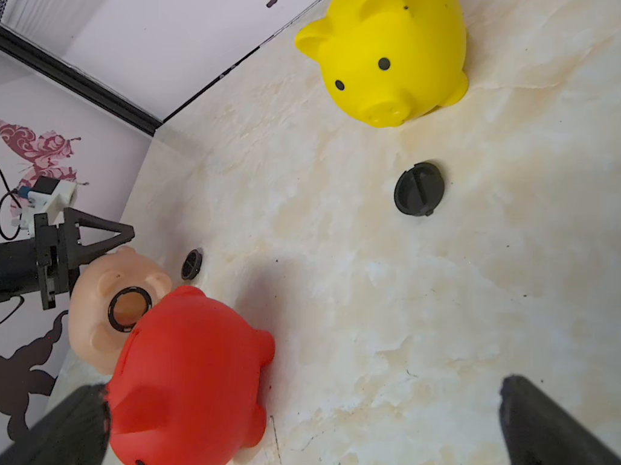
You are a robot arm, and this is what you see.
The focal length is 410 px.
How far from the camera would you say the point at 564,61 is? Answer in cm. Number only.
24.3
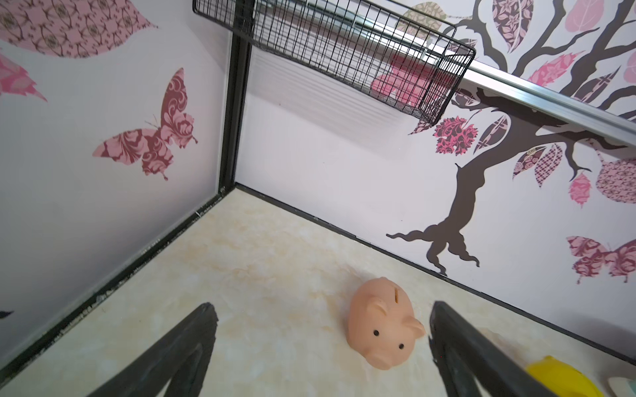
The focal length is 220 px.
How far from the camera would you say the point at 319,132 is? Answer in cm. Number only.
52.8
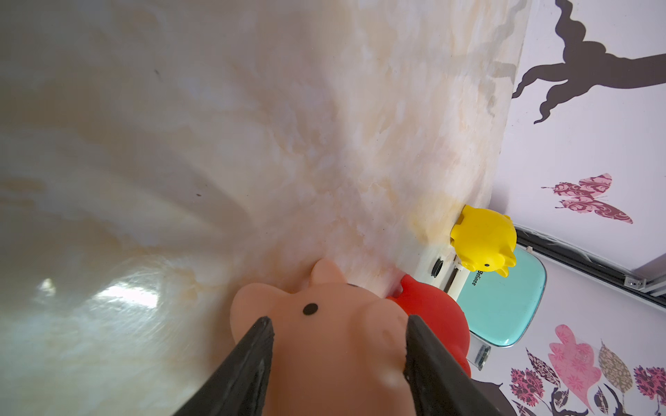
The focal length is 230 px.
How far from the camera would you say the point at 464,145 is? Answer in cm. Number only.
33.2
